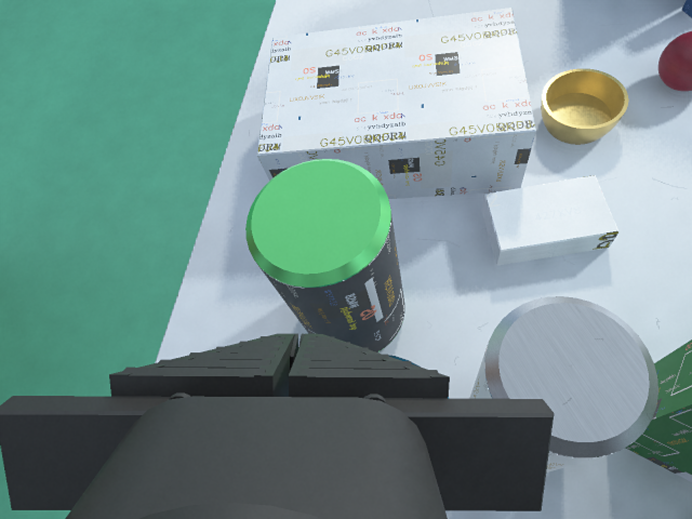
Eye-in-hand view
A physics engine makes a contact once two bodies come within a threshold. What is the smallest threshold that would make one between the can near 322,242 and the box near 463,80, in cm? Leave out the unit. 5.2
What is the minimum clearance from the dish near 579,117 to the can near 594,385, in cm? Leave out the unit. 17.3
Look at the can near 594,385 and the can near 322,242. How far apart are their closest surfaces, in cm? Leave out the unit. 5.7
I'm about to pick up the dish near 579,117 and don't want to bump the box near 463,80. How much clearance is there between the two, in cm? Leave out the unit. 1.9
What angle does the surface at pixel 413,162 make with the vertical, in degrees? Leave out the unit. 0
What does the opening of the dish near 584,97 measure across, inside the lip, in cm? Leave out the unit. 5.1
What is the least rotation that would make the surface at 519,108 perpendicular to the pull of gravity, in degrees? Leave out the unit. 0
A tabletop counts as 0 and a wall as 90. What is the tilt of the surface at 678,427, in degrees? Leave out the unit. 90
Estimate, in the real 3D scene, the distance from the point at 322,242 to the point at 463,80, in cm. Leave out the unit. 17.4
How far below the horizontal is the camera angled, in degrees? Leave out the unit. 62
